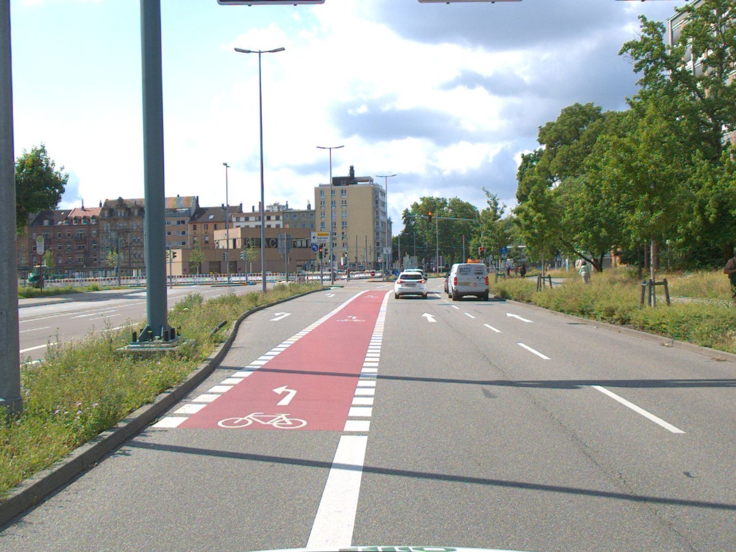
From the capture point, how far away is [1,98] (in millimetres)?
6852

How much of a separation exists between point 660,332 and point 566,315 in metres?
8.09

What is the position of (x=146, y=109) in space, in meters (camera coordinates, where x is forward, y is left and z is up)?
(12.00, 3.59, 2.58)

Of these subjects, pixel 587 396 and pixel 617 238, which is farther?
pixel 617 238

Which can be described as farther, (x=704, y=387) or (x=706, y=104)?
(x=706, y=104)

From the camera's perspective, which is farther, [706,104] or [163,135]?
[706,104]

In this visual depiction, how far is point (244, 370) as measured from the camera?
37.2ft

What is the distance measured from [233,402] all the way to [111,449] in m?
2.49

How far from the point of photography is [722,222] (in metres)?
41.0

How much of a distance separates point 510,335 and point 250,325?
737cm

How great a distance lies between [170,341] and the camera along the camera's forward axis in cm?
1172

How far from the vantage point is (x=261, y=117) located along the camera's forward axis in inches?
1503

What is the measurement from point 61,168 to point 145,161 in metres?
44.6

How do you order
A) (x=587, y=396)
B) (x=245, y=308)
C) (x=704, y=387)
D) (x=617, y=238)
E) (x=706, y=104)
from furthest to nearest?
1. (x=617, y=238)
2. (x=706, y=104)
3. (x=245, y=308)
4. (x=704, y=387)
5. (x=587, y=396)

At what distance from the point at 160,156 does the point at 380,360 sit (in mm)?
4881

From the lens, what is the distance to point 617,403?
8627 millimetres

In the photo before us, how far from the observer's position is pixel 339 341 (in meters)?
16.0

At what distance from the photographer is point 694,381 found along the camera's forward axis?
401 inches

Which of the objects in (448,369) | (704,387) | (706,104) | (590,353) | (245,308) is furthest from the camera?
(706,104)

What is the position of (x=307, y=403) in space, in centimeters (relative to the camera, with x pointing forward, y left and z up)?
(847, 70, -138)

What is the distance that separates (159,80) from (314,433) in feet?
24.6

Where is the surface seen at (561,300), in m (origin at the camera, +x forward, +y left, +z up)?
(26.11, -6.79, -0.80)

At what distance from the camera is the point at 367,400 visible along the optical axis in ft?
28.4
